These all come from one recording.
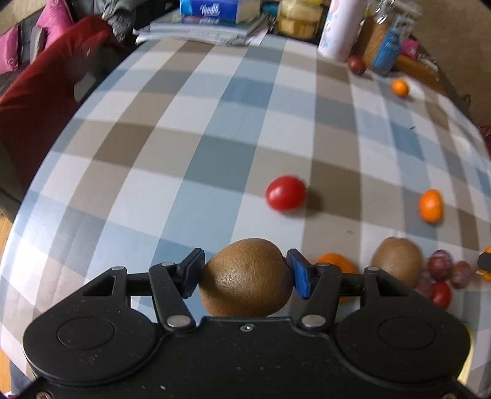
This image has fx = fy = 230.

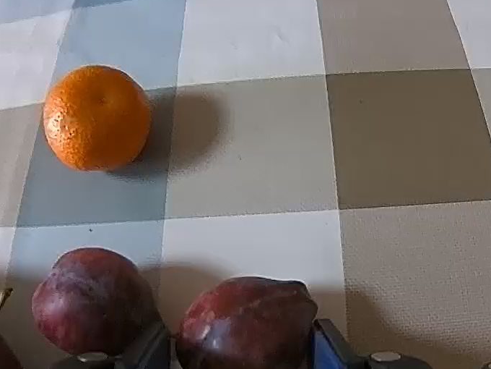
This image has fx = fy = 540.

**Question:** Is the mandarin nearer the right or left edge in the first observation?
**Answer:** Right

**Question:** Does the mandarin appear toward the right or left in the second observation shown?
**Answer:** Left

